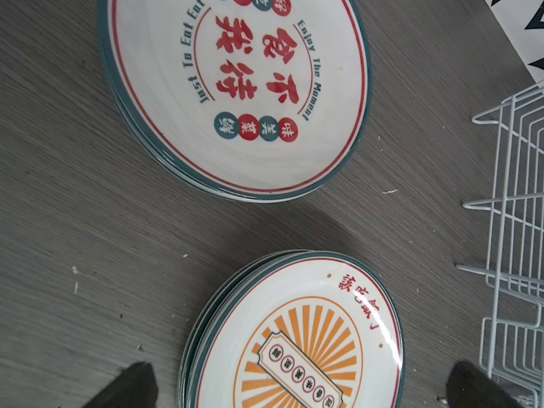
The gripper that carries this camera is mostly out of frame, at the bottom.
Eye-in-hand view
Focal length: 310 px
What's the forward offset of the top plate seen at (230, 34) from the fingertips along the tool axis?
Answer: Along the gripper's pointing direction, the top plate seen at (230, 34) lies ahead of the fingertips by 18.7 cm.
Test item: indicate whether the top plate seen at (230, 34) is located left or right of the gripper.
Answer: The top plate seen at (230, 34) is positioned to the gripper's left.
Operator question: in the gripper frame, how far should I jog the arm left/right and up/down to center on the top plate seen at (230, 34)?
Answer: To center the top plate seen at (230, 34) on the tool axis, the gripper moves 4.6 cm to the left and 9.4 cm up.
